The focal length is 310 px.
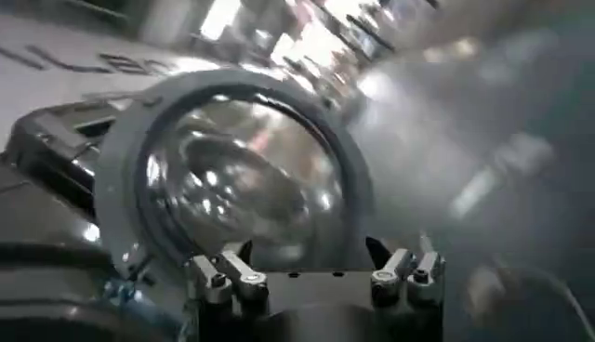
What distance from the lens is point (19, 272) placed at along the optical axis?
1.351 feet

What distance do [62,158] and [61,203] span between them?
148 millimetres

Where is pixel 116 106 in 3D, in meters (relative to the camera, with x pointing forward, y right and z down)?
(0.847, -0.505, -0.191)

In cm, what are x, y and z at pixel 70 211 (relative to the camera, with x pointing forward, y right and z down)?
(53.4, -40.1, 6.4)

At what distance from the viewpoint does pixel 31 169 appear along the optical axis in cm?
63.4

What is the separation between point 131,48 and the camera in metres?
3.89

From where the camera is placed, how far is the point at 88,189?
64.0 cm

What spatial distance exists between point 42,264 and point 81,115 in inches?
16.72

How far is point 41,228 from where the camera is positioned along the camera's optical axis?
18.67 inches

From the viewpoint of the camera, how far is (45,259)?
444mm

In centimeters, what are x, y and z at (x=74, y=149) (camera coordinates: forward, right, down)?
(65.2, -47.9, -5.5)

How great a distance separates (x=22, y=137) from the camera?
2.066ft

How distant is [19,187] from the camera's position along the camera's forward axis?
511mm

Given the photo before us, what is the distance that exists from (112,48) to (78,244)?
394.6 centimetres

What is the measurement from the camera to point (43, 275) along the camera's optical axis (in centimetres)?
42.7
